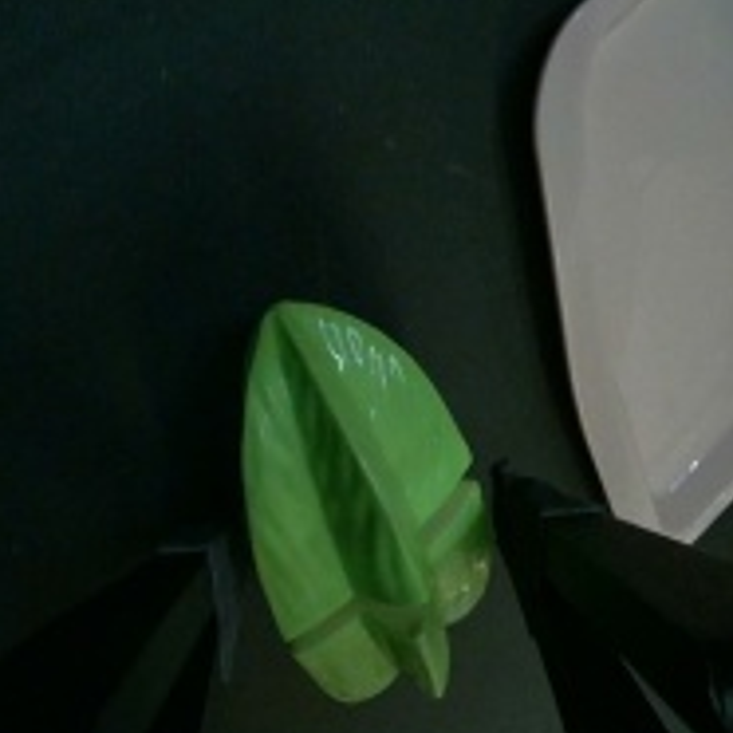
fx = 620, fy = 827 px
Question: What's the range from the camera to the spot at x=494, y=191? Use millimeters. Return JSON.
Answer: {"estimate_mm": 158}

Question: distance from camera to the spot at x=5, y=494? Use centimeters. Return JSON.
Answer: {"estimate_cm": 13.3}

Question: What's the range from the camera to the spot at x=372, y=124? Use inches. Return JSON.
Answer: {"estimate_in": 5.6}

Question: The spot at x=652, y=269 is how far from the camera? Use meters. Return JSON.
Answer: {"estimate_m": 0.185}

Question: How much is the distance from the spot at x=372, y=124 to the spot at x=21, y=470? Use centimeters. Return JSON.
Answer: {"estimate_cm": 9.7}

